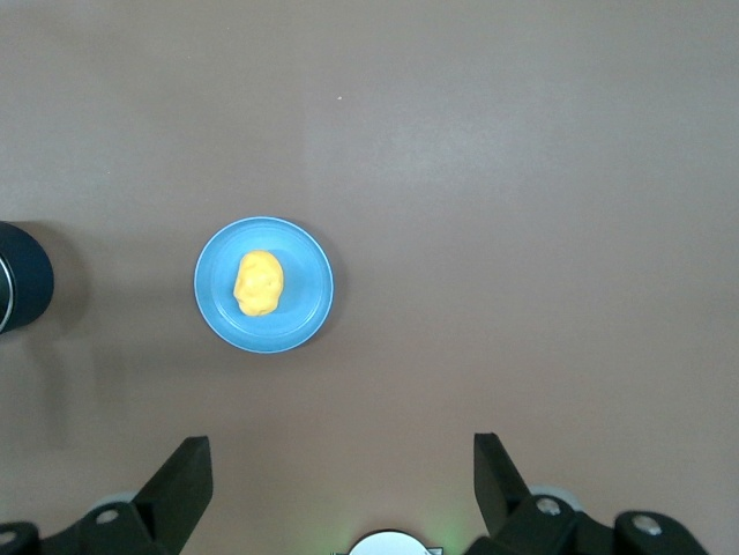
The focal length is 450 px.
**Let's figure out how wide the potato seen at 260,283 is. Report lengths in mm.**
64 millimeters.

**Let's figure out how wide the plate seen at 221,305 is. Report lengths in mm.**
203 millimeters.

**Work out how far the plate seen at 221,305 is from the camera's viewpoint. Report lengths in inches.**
26.0 inches.

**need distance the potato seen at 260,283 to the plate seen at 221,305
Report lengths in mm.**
100 millimeters.

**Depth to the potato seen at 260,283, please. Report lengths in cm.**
60.1 centimeters.

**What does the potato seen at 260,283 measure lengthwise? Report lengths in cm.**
9.1 centimeters.

